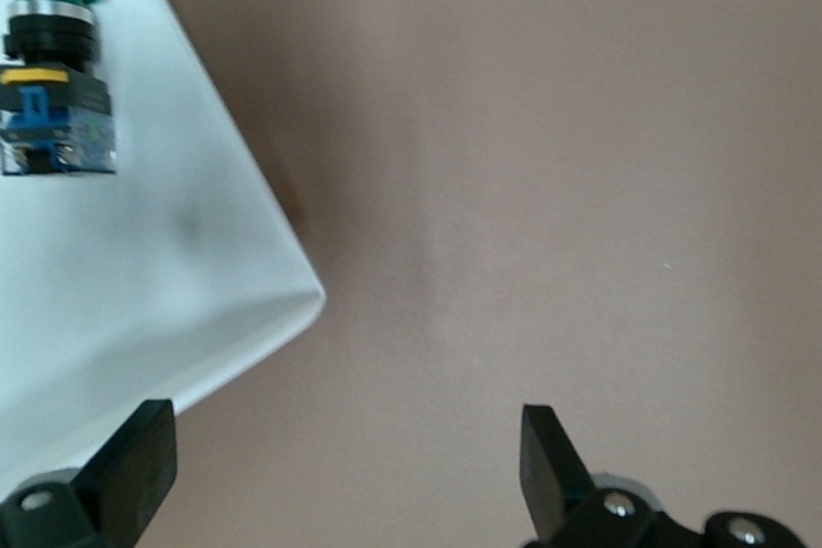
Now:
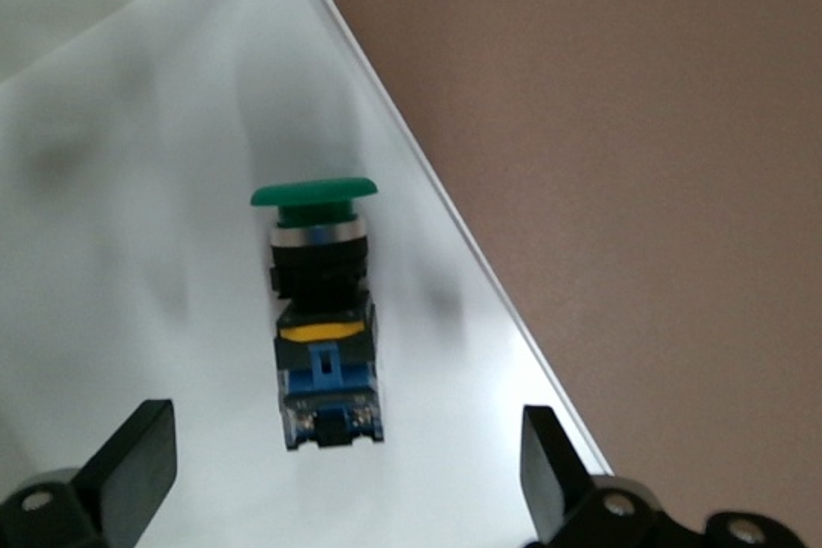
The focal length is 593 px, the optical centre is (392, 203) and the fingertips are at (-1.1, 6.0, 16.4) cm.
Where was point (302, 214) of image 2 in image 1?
out of view
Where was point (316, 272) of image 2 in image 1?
[36, 35]
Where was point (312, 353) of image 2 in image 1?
[24, 94]
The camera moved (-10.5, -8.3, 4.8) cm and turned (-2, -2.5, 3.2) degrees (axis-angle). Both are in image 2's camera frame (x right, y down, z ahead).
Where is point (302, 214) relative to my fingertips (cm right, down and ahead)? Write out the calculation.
Same point in image 1: out of view, so can't triangulate
Depth by eye ≈ 17.8 cm
Right of the camera = (x - centre x) * depth / focal length = (302 - 392) * 17.8 / 593 = -2.7 cm
Down from the camera = (y - centre y) * depth / focal length = (214 - 203) * 17.8 / 593 = 0.3 cm
From the fingertips = (right, down, depth) - fingertips = (-2.7, 0.3, 17.8) - (-1.1, 6.0, 16.4) = (-1.6, -5.7, 1.4) cm
Would the fingertips close on that exact spot? no
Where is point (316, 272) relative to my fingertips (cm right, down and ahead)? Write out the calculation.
Same point in image 1: (36, 35)
Lens distortion: small
Corrected for the turn = (36, 35) rotated by (2, 2.5, -3.2) degrees = (58, 36)
Shift in x = 58 - 316 = -258 px
Pixels from centre = 58 - 392 = -334 px
Depth = (focal length * move right - pixels from centre * move ahead) / shift = (593 * (-10.5) - (-334) * 4.8) / (-258) = (-6226.5 - (-1603.2)) / (-258) = -4623.3 / (-258) = 17.9 cm
Right of the camera = (x - centre x) * depth / focal length = (316 - 392) * 17.9 / 593 = -2.3 cm
Down from the camera = (y - centre y) * depth / focal length = (272 - 203) * 17.9 / 593 = 2.1 cm
From the fingertips = (right, down, depth) - fingertips = (-2.3, 2.1, 17.9) - (-1.1, 6.0, 16.4) = (-1.2, -3.9, 1.5) cm
Would the fingertips close on that exact spot? no
